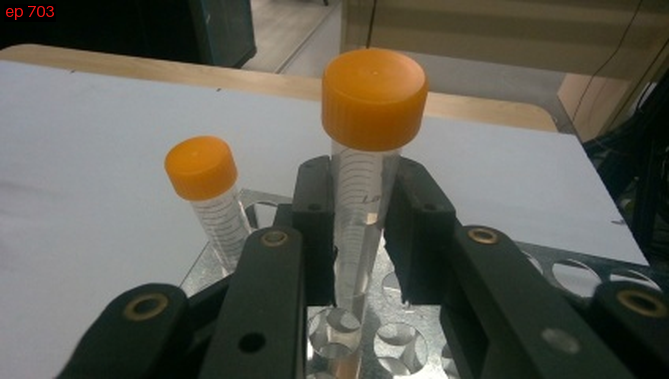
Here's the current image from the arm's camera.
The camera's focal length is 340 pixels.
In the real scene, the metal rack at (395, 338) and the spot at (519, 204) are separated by 21 cm, point to point.
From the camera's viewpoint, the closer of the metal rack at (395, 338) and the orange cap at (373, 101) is the orange cap.
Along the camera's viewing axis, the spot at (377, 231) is 9 cm out.
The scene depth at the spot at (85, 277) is 22 cm.
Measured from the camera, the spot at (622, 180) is 115 cm away.
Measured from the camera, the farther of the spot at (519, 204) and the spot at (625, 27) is the spot at (625, 27).
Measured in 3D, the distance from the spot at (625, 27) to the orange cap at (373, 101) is 161 cm.
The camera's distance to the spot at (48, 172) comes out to 29 cm.
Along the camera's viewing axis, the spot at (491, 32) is 131 cm out.
